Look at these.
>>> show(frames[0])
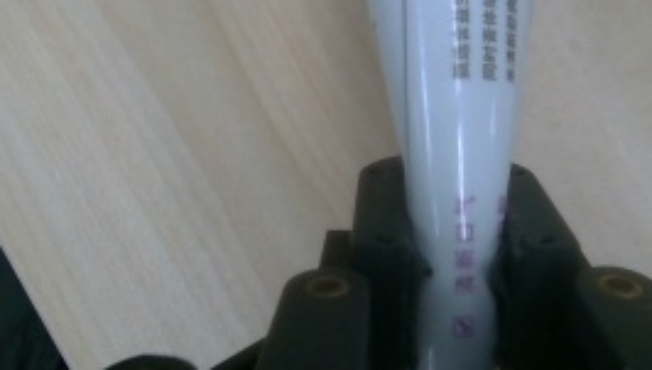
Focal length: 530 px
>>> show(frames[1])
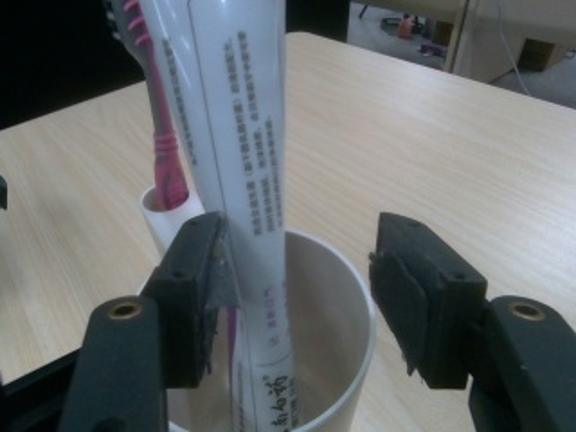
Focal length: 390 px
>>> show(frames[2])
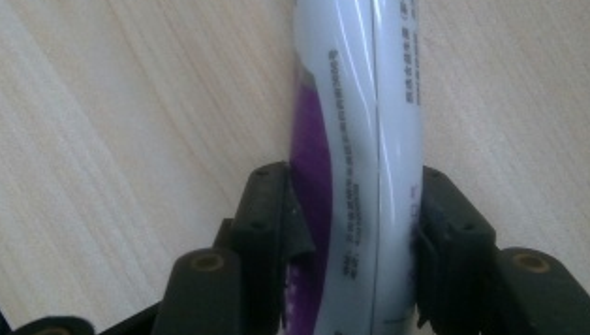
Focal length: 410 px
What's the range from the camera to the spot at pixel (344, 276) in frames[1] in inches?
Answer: Approximately 5.3 inches
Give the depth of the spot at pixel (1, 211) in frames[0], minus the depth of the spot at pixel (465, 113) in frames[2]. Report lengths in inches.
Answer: 2.2 inches
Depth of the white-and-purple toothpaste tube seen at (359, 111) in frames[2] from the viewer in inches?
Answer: Approximately 3.0 inches
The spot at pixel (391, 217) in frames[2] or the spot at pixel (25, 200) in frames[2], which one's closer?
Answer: The spot at pixel (391, 217) in frames[2]
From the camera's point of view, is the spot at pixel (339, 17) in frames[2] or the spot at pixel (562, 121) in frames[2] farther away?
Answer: The spot at pixel (562, 121) in frames[2]
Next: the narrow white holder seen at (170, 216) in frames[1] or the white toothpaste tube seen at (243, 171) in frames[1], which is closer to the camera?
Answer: The white toothpaste tube
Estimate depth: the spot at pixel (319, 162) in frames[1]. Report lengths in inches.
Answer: Approximately 13.6 inches
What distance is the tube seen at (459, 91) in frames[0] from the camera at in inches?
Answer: Approximately 3.1 inches
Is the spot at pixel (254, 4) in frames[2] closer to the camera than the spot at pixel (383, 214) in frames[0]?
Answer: No
